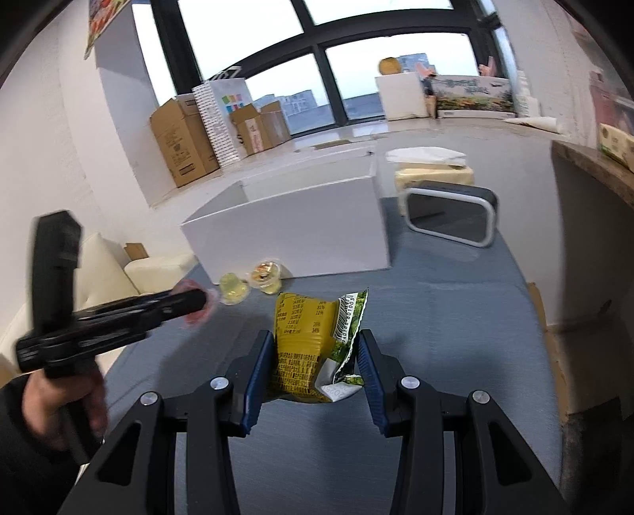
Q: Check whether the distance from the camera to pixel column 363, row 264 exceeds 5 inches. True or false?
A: True
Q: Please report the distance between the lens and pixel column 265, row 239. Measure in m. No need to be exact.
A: 0.30 meters
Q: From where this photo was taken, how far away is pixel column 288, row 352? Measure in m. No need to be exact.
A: 0.10 meters
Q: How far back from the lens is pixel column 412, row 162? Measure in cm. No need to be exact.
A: 33 centimeters
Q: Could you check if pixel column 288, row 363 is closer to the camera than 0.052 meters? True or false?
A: False
